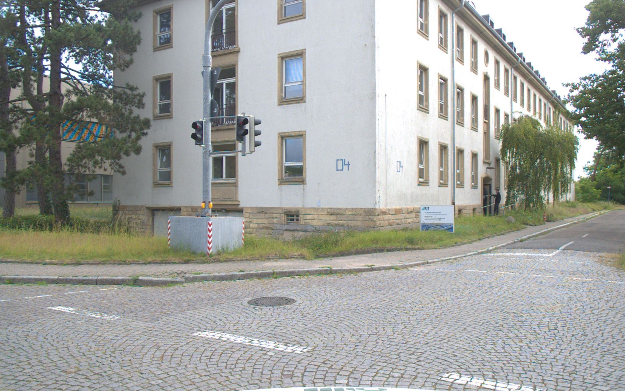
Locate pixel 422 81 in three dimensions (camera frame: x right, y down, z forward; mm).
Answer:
(5282, -5326, 26572)

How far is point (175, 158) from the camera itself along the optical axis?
27.6m

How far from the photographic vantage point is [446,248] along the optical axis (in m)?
16.8

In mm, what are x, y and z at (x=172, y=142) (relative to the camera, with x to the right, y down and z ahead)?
(-7667, -2511, 27686)

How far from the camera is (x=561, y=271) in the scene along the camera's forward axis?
37.4 feet

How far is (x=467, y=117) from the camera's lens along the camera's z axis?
3209cm

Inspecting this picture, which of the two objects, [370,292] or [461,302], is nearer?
[461,302]

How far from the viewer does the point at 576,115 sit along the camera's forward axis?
84.0 ft

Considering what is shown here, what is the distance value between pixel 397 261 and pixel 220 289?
5812mm

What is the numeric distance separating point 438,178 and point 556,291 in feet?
62.7

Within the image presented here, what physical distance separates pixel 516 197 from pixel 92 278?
31756mm

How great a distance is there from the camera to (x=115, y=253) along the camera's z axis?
512 inches

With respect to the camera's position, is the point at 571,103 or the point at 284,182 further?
the point at 571,103

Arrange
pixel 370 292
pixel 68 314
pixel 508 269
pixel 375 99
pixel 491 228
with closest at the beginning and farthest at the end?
pixel 68 314
pixel 370 292
pixel 508 269
pixel 375 99
pixel 491 228

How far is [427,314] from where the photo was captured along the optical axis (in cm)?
700

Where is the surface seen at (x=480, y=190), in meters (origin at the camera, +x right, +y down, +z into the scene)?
(10.70, -0.15, 34.47)

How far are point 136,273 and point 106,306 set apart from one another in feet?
11.6

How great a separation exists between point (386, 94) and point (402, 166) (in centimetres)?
330

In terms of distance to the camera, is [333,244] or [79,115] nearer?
[333,244]

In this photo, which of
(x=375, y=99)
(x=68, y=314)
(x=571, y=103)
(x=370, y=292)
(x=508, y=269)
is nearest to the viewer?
(x=68, y=314)

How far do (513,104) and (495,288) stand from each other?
3755cm

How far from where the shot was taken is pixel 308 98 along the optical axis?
23.1 meters

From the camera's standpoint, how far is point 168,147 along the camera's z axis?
28.0m
